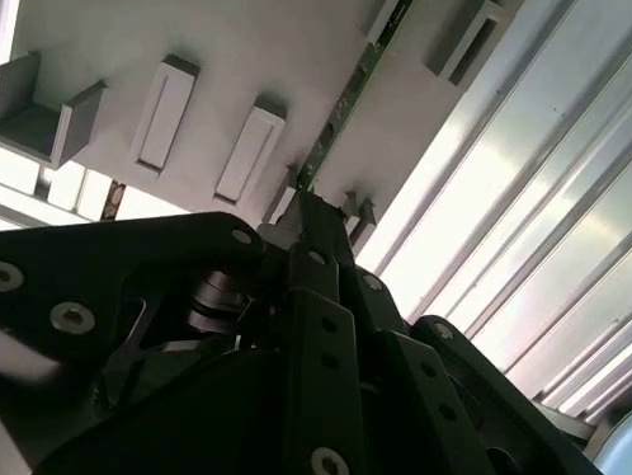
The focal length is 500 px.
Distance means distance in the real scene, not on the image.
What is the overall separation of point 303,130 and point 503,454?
18.9 cm

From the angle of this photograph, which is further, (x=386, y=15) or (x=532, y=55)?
(x=532, y=55)

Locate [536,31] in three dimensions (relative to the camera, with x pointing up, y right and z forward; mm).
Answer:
(96, 103, 243)

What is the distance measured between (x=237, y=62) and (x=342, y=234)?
0.13 metres

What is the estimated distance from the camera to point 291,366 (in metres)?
0.08

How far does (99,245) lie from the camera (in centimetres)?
8.9

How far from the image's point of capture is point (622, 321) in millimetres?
330

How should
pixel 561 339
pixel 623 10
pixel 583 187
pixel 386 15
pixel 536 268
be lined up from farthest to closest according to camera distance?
pixel 561 339
pixel 536 268
pixel 583 187
pixel 623 10
pixel 386 15

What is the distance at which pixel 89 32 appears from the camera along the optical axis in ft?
0.76

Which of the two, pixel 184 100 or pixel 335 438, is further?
pixel 184 100

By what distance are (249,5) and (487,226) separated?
0.18m

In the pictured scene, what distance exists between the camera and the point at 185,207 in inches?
11.01

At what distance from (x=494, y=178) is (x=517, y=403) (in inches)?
7.57

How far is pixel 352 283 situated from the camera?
0.13 metres

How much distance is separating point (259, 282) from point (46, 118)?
0.19 metres

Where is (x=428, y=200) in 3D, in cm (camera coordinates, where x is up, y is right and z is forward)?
(2.1, 6.2, 28.6)

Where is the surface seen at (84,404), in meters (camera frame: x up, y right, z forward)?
(-0.025, -0.035, 0.072)

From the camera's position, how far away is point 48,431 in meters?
0.07

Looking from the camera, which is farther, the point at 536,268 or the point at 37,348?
the point at 536,268

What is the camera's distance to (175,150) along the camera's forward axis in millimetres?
261

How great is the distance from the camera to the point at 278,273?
119mm

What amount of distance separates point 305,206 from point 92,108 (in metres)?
0.14

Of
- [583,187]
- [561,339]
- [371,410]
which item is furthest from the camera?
[561,339]
